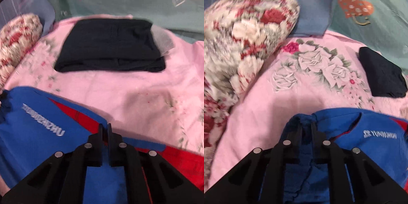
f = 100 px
(1) How far from the camera would you say the pants at <33, 130> is, in millimeters?
Solution: 137 mm.
(2) Based on this photo, what's the distance between the pants at <33, 130> and the folded black garment at <111, 45>, in millimeters?
Solution: 206 mm.
(3) is pixel <141, 158> more distant from the lens than pixel <70, 103>
Reply YES or NO.
Solution: NO.
(4) How far does the pink sheet at <138, 87> sit from pixel <155, 123>, in millimeters?
Solution: 68 mm.
(5) What's the distance between pixel <52, 64> and pixel <54, 107>, in millimeters?
Solution: 134 mm.
(6) What is the Euclidean distance between pixel <34, 104> and pixel <70, 103>, in millimeters?
Solution: 86 mm.
(7) Depth reading at the folded black garment at <111, 45>, in millimeters?
Solution: 147 mm.
